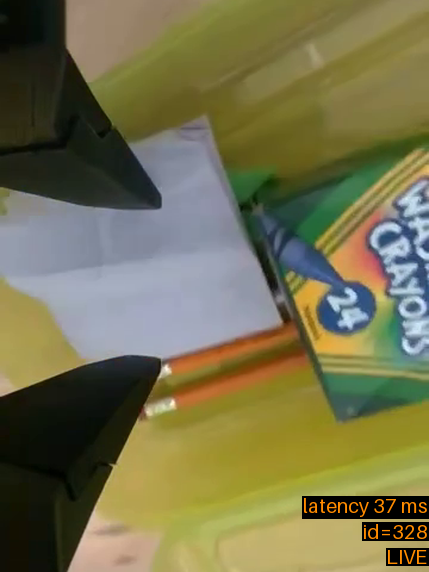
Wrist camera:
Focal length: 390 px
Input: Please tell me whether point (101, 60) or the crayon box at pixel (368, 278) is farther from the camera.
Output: Point (101, 60)
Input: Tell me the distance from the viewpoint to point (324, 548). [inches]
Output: 7 in
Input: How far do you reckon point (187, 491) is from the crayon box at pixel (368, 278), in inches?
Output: 4 in
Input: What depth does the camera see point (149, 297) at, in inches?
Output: 5 in
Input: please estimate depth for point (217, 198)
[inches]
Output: 4 in
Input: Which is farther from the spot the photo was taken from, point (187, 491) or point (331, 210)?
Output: Point (187, 491)
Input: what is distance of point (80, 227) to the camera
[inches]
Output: 5 in
